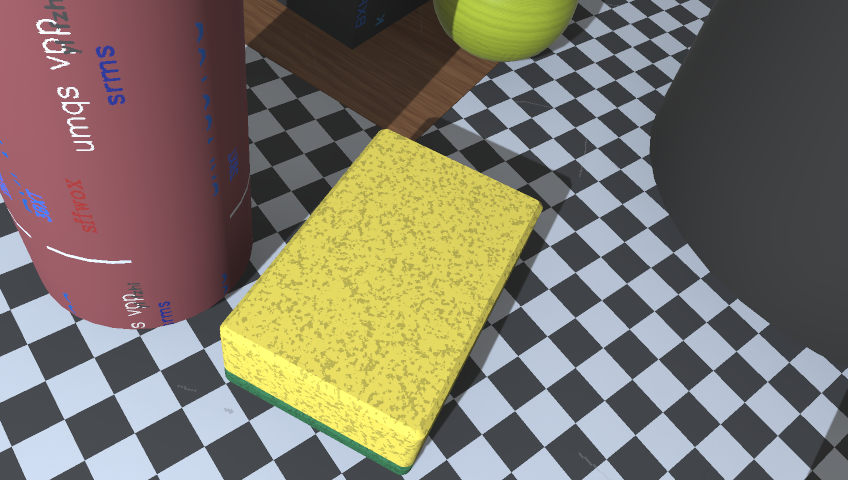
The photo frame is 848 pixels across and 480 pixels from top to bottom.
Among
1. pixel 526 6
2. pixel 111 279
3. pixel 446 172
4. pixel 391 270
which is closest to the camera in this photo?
pixel 111 279

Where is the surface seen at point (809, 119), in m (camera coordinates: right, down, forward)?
(0.125, -0.039, 0.228)

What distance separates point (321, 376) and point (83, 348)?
83mm

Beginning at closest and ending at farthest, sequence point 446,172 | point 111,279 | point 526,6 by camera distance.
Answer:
point 111,279
point 446,172
point 526,6

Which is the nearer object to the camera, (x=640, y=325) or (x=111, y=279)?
(x=111, y=279)

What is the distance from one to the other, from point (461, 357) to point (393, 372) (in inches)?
0.85

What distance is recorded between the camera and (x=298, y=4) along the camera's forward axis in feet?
1.102

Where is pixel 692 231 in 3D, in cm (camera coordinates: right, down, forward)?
(11.1, -0.4, 29.0)

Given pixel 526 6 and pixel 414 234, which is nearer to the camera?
pixel 414 234

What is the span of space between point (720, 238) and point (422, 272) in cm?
12.9

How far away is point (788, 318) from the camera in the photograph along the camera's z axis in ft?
0.881

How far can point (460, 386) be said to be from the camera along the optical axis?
0.779 feet

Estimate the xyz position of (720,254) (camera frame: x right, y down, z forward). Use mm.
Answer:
(118, 6, 279)

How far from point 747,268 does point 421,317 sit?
0.453 feet

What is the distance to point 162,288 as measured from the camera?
0.210m

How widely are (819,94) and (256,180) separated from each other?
199 mm

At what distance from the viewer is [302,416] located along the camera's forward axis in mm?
217

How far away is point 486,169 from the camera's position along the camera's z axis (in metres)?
0.301

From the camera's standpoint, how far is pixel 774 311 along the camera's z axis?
272mm

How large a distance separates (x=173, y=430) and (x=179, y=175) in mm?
83

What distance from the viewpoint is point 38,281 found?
235mm

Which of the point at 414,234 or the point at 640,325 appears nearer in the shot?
the point at 414,234

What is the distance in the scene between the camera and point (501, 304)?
0.260 meters
